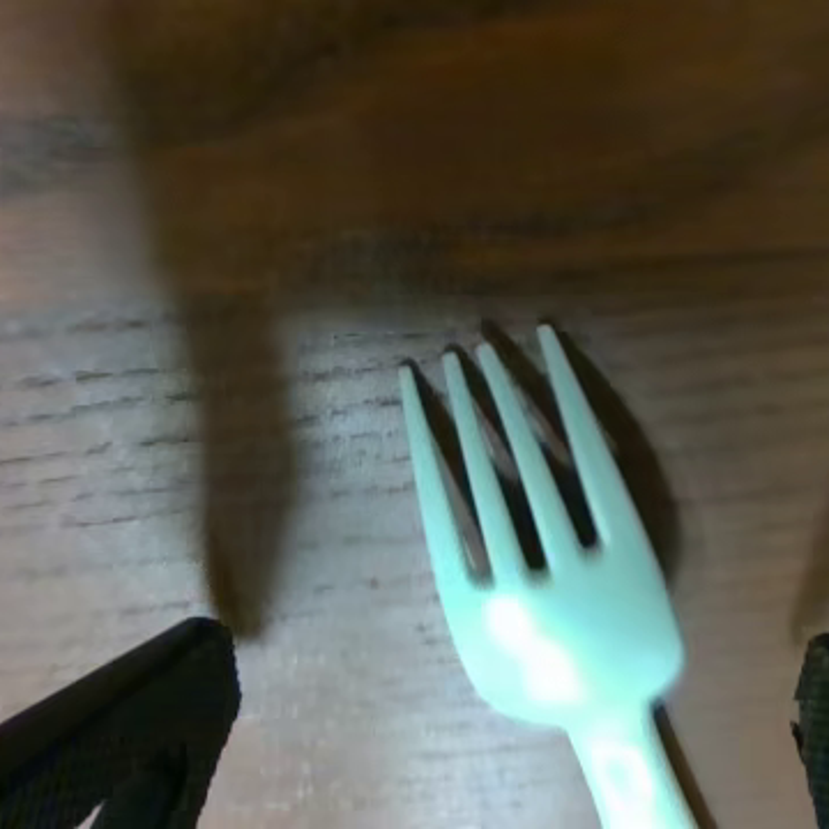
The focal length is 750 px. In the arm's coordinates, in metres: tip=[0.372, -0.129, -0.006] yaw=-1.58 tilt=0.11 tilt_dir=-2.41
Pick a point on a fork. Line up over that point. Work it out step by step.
Fork: at (567, 636)
Where the gripper would land: (509, 685)
Gap right in the image ~ 0.007 m
Gap up in the image ~ 0.012 m
Image right, in the arm's axes = (cos(yaw), sin(yaw)) = (cos(-1.58), sin(-1.58)) = (-0.009, -1.000)
Image up, in the arm's axes = (-sin(yaw), cos(yaw)) = (1.000, -0.009)
Move = gap right * image right + gap up * image up = 0.007 * (-0.009, -1.000) + 0.012 * (1.000, -0.009) = (0.012, -0.007) m
New position = tip + move = (0.372, -0.129) + (0.012, -0.007) = (0.384, -0.136) m
Distance to move = sqrt(0.012**2 + (-0.007)**2) = 0.014 m
Lined up to begin with (within 0.02 m)? 0.014 < 0.02, so yes
